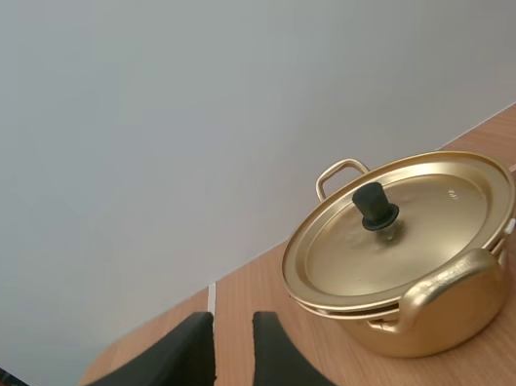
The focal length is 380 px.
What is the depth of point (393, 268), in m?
0.228
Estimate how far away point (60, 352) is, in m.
0.543
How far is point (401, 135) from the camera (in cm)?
45.6
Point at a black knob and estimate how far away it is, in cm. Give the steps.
Pixel: (376, 207)
Edges: (364, 184), (386, 227)
Size in the image = sqrt((386 - 364)^2 + (227 - 184)^2) = 48 px
Physical size ≈ 3.3 cm
Distance = focal length * physical size / size in the image = 380 * 3.3 / 48 = 26.1 cm
